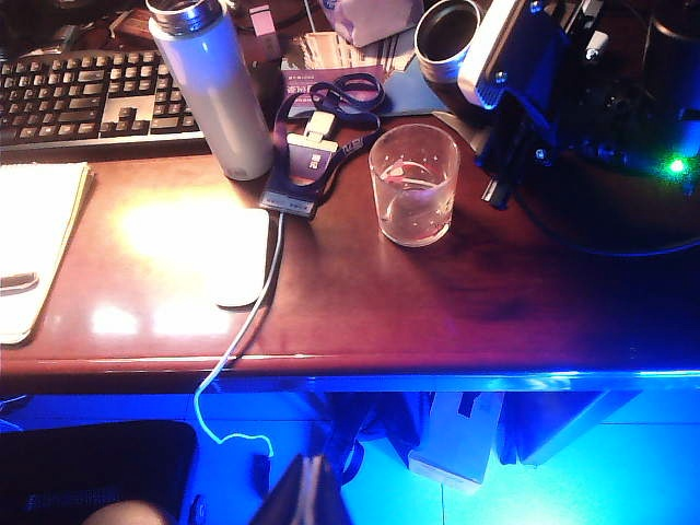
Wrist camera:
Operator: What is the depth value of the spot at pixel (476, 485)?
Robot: 110.2 cm
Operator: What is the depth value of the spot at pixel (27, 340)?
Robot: 48.1 cm
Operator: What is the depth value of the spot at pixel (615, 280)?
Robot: 45.5 cm
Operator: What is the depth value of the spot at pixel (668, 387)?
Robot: 43.7 cm
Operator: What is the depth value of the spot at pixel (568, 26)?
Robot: 35.1 cm
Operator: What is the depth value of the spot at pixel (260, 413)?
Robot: 135.5 cm
